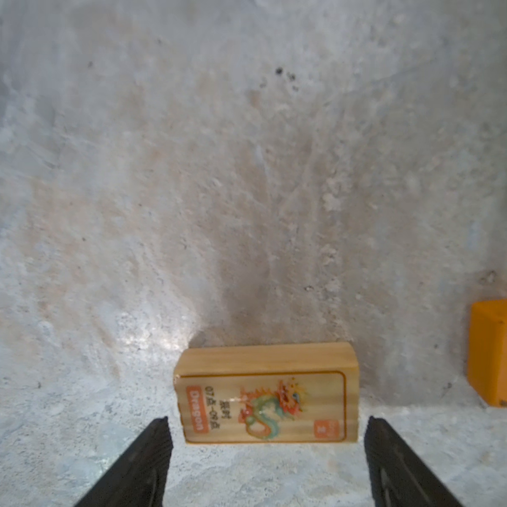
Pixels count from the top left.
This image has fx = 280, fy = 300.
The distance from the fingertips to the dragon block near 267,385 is 1.7 cm.
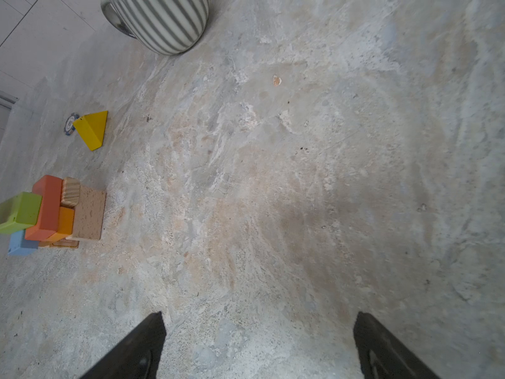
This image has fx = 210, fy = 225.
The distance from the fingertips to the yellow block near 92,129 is 34.7 cm.
